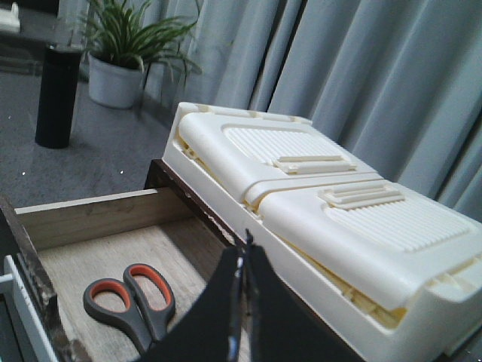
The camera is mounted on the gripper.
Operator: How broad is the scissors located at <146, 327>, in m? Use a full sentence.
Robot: The real-world width of the scissors located at <146, 327> is close to 0.08 m.
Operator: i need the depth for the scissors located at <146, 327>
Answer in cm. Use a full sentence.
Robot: The scissors located at <146, 327> appears at a camera distance of 32 cm.
